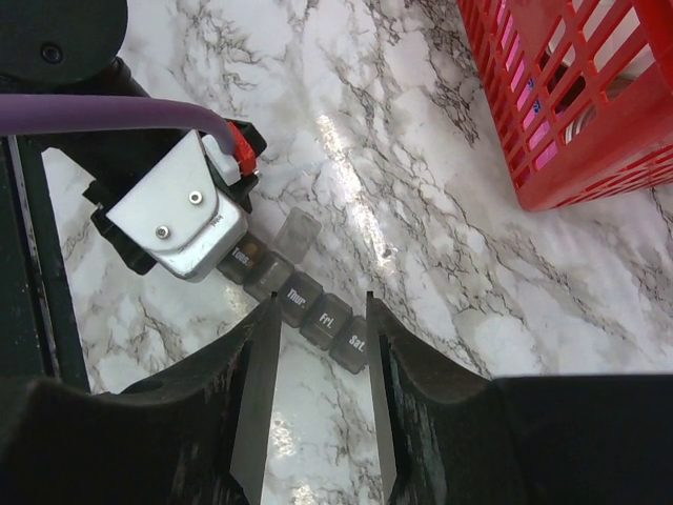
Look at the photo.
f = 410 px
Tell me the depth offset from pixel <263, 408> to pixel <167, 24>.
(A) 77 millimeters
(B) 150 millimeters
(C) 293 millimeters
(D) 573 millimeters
C
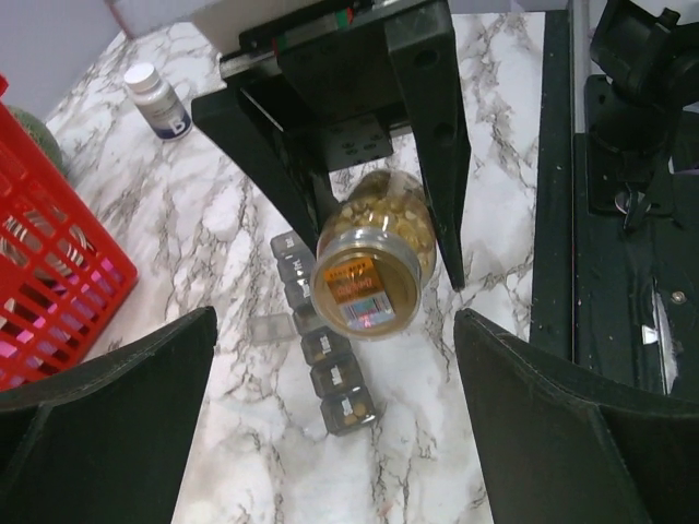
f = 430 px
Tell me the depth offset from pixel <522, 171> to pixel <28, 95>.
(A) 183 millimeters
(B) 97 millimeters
A
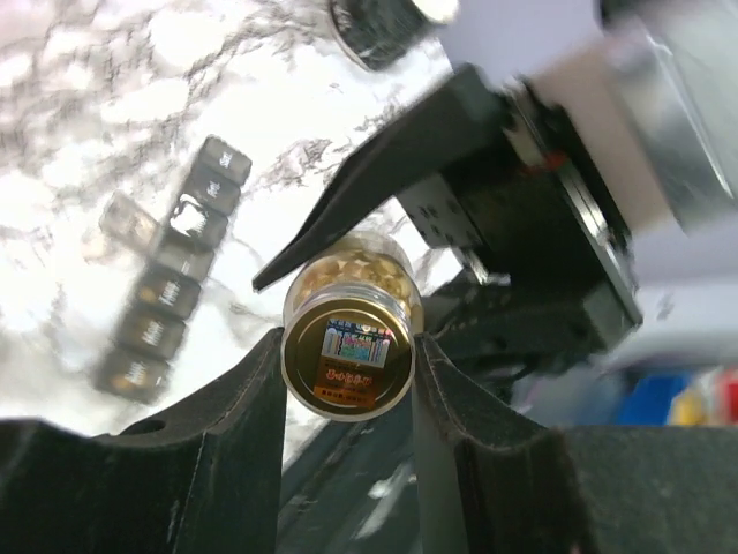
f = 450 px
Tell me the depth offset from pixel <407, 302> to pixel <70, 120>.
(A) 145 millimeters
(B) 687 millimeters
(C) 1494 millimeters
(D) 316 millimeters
A
